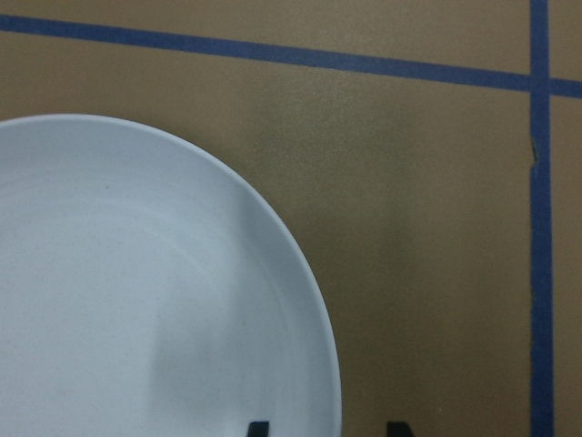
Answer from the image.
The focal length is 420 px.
* **the point at (x=415, y=191) distance from lens:** 8 inches
* **the point at (x=403, y=36) distance to camera:** 9 inches
* **camera depth of the point at (x=436, y=173):** 8 inches
* **the point at (x=416, y=337) camera depth:** 7 inches
* **the point at (x=415, y=191) → the point at (x=416, y=337) length:** 3 inches
